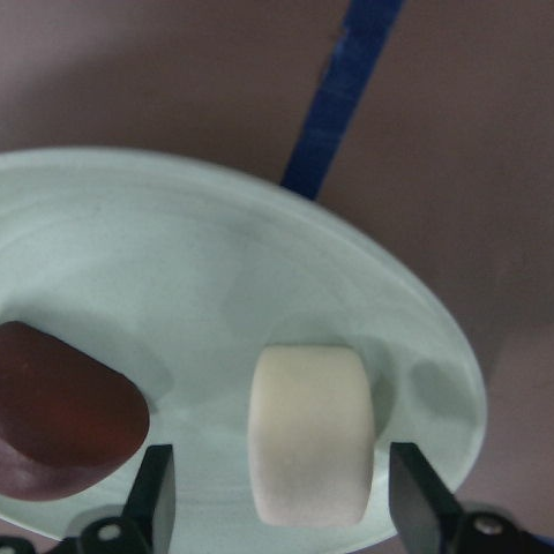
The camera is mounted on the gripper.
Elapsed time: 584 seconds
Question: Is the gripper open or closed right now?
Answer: It's open

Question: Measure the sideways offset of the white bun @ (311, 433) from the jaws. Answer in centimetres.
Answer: right 0.7 centimeters

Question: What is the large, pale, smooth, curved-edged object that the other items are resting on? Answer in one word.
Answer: Plate

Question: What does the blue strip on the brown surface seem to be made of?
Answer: It seems to be made of adhesive tape.

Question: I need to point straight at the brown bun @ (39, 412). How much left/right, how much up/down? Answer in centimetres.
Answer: left 7.0 centimeters / up 1.9 centimeters

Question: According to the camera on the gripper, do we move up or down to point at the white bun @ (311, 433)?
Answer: up

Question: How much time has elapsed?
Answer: 584 seconds

